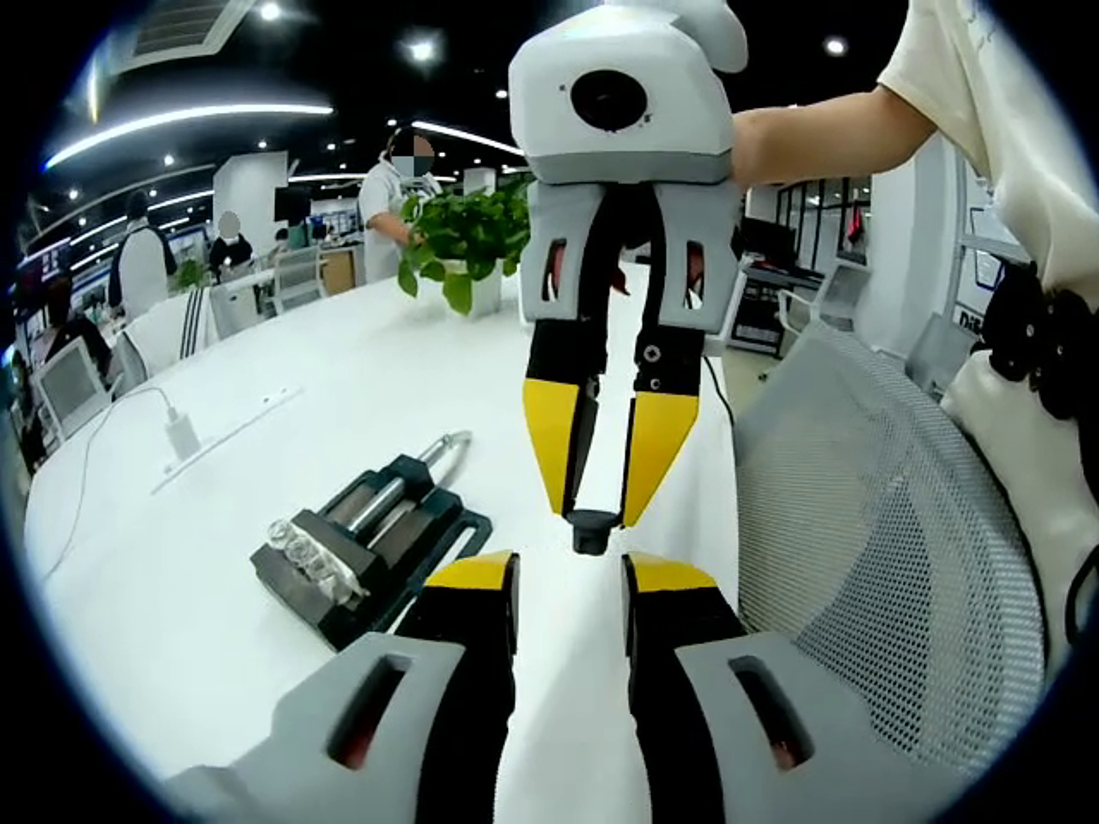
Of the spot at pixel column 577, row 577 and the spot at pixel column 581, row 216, the spot at pixel column 577, row 577 is lower.
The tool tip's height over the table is 105 millimeters.
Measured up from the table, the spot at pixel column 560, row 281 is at 188 millimeters.
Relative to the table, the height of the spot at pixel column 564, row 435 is 144 millimeters.
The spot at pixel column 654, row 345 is 173 millimeters above the table.
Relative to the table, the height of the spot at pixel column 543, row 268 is 192 millimeters.
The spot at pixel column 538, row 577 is 0 millimeters above the table.
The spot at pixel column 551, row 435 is 142 millimeters above the table.
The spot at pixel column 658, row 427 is 152 millimeters above the table.
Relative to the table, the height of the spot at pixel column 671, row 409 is 157 millimeters.
